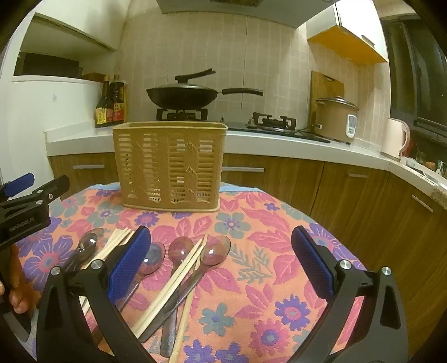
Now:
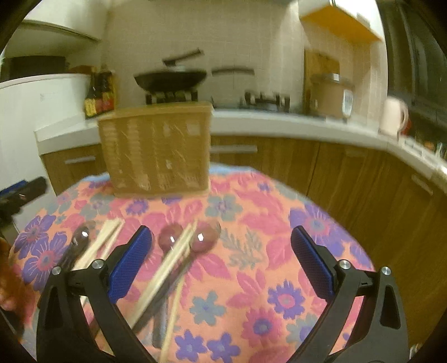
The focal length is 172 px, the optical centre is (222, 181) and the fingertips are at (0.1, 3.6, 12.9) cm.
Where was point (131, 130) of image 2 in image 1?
[145, 141]
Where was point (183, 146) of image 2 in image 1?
[196, 162]
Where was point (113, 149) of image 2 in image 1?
[125, 159]
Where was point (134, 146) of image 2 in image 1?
[147, 158]
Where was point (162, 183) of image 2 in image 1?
[173, 197]
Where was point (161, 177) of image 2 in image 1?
[172, 191]
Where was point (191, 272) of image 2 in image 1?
[201, 285]
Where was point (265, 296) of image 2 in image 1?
[272, 308]
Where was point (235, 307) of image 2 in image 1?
[243, 318]
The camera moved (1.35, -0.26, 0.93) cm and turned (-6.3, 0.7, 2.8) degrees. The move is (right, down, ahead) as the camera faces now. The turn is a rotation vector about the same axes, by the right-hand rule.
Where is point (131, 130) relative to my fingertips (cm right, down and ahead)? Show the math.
Match in image 1: (145, 141)
Lens distortion: too large to triangulate
Depth by eye: about 21.6 cm
Right of the camera: about -13.2 cm
Down from the camera: about -7.5 cm
From the fingertips = (right, down, depth) - fingertips = (-13.2, -7.5, 21.6) - (0.1, 3.6, 12.9) = (-13.3, -11.1, 8.7) cm
Between the fingers? no
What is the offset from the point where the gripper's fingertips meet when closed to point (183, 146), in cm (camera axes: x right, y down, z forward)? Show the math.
Match in image 1: (196, 162)
Lens distortion: small
With the camera's turn undone = (196, 162) rotated by (6.3, -0.7, -2.8) degrees = (192, 144)
Parallax in x = 192 - 183 = 9 px, too small to triangulate
Depth by eye: about 24.4 cm
Right of the camera: about -5.8 cm
Down from the camera: about -5.2 cm
From the fingertips = (right, down, depth) - fingertips = (-5.8, -5.2, 24.4) - (0.1, 3.6, 12.9) = (-5.9, -8.8, 11.5) cm
Between the fingers? no
